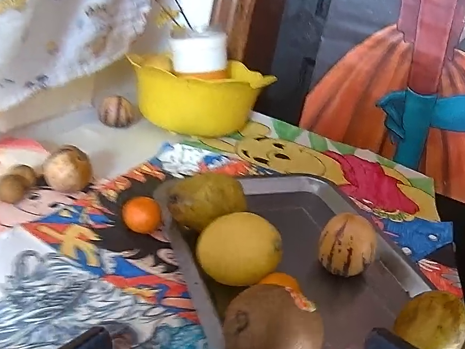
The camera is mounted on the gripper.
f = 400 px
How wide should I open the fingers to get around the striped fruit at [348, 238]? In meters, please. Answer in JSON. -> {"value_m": 0.049}
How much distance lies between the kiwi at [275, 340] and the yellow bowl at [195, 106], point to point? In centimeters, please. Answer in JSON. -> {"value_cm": 39.0}
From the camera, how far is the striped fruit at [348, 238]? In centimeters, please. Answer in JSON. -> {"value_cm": 30.6}
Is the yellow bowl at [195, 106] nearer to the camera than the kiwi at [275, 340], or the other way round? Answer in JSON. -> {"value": "kiwi"}
